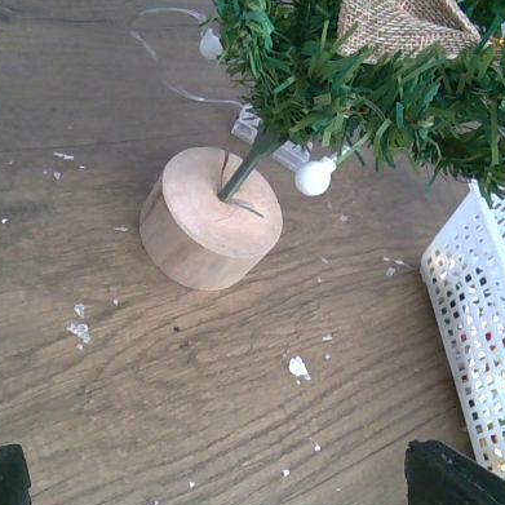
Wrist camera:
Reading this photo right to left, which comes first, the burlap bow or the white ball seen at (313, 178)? the burlap bow
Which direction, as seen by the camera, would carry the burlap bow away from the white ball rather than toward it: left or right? right
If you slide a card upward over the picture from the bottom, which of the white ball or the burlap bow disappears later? the burlap bow
